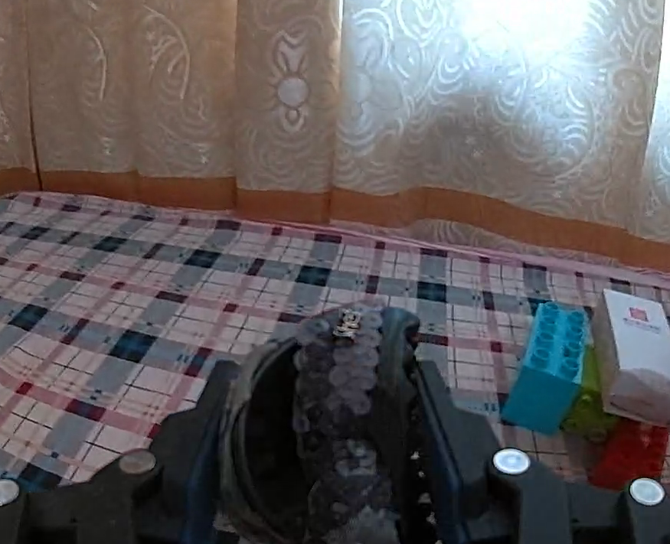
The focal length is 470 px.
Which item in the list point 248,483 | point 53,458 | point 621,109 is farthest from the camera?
point 621,109

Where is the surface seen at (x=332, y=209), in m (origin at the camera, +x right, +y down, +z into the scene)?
(-0.002, -0.053, 0.397)

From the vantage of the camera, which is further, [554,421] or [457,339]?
[457,339]

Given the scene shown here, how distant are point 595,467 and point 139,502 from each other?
8.44 inches

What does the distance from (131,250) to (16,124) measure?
22.3cm

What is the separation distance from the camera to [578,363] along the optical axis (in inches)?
8.01

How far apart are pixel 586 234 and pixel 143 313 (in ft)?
1.20

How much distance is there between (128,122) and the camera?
1.248ft

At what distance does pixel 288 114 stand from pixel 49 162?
10.37 inches

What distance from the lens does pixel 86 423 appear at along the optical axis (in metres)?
0.20

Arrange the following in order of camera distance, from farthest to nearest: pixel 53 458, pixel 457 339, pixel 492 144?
pixel 492 144 > pixel 457 339 > pixel 53 458

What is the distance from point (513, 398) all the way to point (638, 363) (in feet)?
0.22

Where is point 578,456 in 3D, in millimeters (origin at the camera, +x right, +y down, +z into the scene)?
(124, 94, 202)

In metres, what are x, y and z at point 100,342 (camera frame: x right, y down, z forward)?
(-0.137, 0.042, 0.248)

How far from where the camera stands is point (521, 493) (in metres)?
0.07

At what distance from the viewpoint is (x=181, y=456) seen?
0.261 ft

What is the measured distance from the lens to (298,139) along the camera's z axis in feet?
1.20

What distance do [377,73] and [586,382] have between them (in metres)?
0.25

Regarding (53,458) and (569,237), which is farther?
(569,237)

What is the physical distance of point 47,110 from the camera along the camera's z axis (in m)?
0.38

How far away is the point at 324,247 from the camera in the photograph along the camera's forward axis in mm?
368

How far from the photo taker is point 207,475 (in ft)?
0.27
